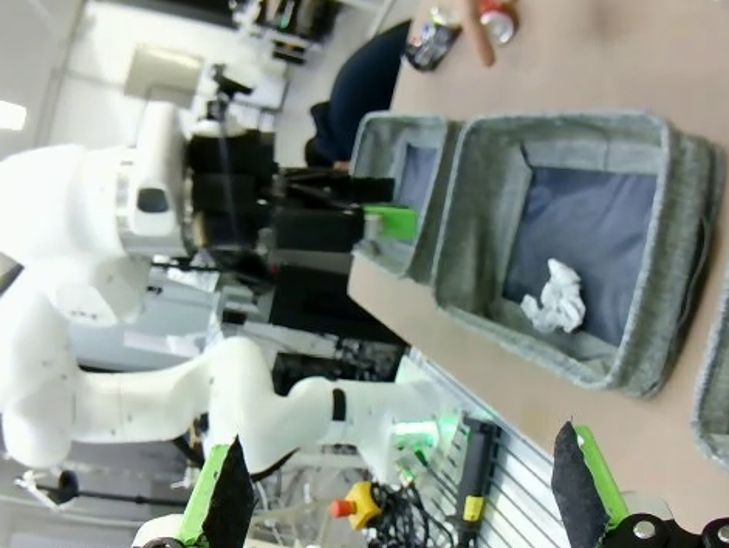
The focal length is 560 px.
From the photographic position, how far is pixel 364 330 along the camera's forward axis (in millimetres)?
2253

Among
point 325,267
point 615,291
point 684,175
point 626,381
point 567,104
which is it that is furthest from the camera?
point 325,267

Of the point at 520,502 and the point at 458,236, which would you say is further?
the point at 520,502

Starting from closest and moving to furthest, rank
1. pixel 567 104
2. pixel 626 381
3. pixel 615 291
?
pixel 626 381, pixel 615 291, pixel 567 104

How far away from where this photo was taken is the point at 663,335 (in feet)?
1.288

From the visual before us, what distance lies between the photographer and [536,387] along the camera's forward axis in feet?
1.869

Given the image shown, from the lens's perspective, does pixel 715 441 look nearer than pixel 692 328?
Yes

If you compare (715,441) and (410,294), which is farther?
(410,294)

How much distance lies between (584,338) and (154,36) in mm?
5532

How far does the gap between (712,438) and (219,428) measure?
2.310ft

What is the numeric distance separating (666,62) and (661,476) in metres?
0.374

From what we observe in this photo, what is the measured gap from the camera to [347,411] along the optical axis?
91.4 centimetres

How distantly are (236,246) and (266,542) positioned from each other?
7.517 ft

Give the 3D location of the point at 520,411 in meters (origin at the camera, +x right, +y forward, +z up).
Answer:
(0.169, 0.586, -0.147)

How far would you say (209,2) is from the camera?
4.974m

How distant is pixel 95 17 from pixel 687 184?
18.934ft

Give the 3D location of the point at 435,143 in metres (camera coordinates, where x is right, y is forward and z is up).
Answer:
(0.108, 0.848, 0.200)

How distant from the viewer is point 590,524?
0.104 metres

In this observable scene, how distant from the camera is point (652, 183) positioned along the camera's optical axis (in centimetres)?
45.8

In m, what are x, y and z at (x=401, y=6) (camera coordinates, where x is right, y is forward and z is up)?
(0.251, 3.600, 1.835)

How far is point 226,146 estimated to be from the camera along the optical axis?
39.3cm

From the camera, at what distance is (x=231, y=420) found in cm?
82.2

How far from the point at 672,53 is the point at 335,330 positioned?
184.8cm
